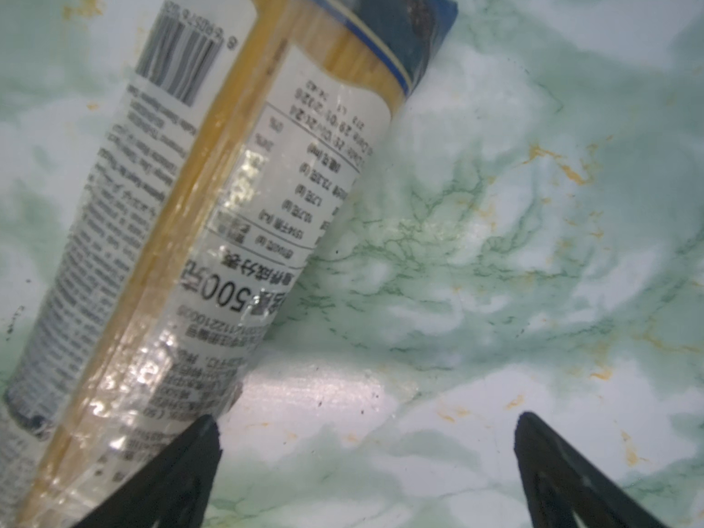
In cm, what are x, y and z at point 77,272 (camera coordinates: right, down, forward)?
(-7.6, 0.2, 8.8)

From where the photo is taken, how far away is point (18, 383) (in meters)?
0.09

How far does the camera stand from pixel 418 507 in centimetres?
13.8

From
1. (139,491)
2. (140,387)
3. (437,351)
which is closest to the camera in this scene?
(139,491)

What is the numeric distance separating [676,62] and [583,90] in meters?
0.04

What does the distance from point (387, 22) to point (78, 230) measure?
0.10m

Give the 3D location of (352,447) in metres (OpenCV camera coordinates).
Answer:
(0.001, 0.073, 0.132)

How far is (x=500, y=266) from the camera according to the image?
12.0 cm

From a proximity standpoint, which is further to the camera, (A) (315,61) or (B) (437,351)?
(B) (437,351)

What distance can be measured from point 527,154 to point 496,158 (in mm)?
12

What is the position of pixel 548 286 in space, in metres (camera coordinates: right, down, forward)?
(0.080, 0.008, 0.121)

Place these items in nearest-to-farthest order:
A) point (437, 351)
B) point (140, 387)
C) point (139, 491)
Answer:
1. point (139, 491)
2. point (140, 387)
3. point (437, 351)

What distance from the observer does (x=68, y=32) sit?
10.5 centimetres

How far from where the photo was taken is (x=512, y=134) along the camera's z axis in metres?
0.11

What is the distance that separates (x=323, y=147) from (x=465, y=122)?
59 millimetres

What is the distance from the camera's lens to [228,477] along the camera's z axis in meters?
0.13

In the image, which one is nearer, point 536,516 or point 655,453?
point 536,516

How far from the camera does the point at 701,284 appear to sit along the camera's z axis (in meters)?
0.12

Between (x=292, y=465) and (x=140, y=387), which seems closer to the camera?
(x=140, y=387)

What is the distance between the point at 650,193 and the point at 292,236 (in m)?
0.14

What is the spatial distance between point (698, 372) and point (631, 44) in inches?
5.19

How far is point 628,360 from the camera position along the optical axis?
0.13 meters

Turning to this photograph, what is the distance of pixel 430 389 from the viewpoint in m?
0.13
